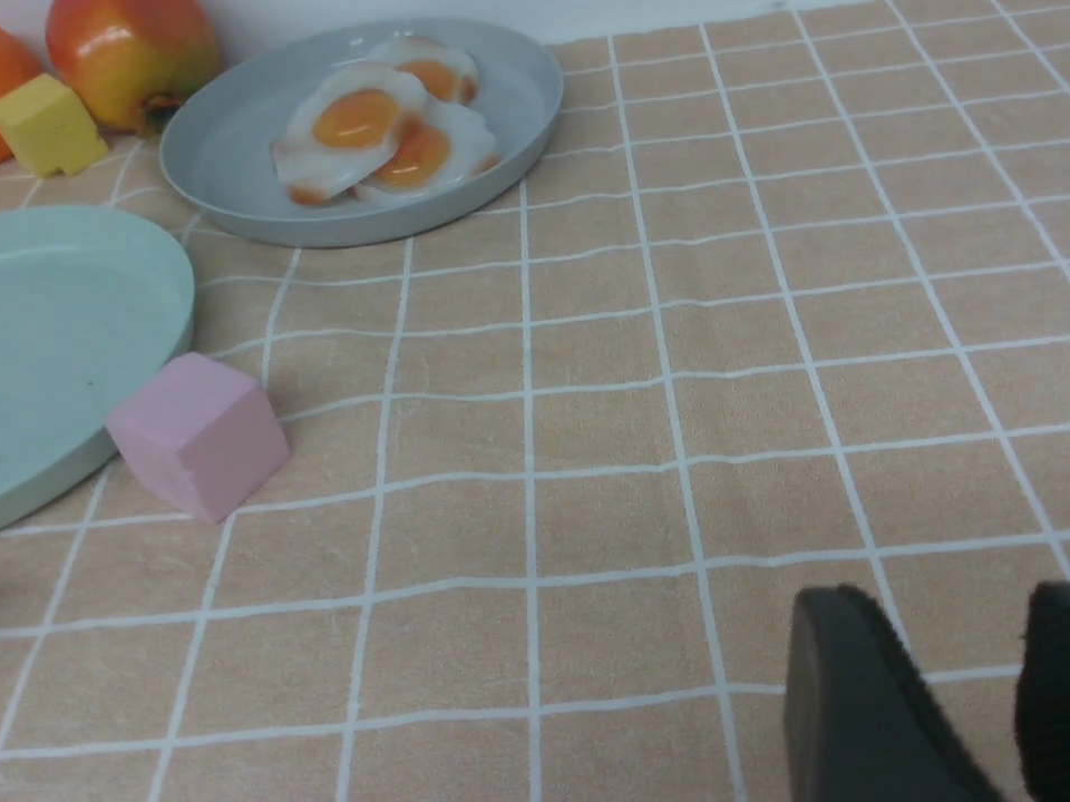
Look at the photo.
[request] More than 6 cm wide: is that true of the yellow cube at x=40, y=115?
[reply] Nope.
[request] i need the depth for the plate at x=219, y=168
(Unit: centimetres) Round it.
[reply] 47 cm.
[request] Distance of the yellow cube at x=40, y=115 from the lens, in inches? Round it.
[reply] 19 in.
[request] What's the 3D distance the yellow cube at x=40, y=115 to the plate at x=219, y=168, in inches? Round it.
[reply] 3 in.
